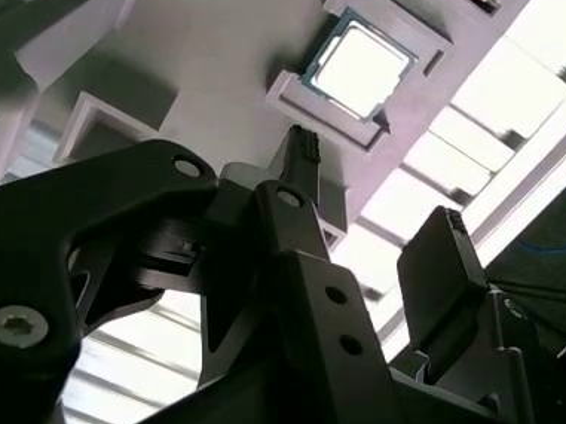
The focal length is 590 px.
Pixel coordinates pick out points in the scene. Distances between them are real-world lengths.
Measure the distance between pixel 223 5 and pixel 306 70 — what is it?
44 millimetres

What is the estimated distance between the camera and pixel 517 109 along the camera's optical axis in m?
0.280

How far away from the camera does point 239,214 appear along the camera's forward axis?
0.372 ft

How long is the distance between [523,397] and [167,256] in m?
0.066

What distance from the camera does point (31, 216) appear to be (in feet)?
0.277

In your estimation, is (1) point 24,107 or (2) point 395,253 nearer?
(1) point 24,107

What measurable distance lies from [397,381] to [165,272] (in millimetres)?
48

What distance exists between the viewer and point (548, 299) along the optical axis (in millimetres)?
1376

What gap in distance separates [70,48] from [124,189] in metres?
0.116

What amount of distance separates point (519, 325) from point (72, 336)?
0.273 ft

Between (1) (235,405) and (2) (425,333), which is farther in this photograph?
(2) (425,333)

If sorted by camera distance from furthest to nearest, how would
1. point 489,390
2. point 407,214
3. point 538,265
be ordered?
point 538,265 → point 407,214 → point 489,390

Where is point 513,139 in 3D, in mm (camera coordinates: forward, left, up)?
(289, -116, 37)

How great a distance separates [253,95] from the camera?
276mm

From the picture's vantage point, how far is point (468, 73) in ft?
0.870

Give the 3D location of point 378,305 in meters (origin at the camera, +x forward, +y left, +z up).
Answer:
(0.351, -0.058, -0.057)

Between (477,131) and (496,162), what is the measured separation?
0.070 ft

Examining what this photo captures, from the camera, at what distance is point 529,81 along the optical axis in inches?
10.71

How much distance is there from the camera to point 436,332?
0.130 m

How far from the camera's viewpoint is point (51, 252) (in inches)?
3.15

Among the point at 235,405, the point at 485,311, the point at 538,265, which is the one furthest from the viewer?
the point at 538,265

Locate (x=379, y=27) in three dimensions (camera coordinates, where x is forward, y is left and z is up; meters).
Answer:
(0.246, -0.041, 0.077)

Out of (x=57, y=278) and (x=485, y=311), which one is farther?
(x=485, y=311)
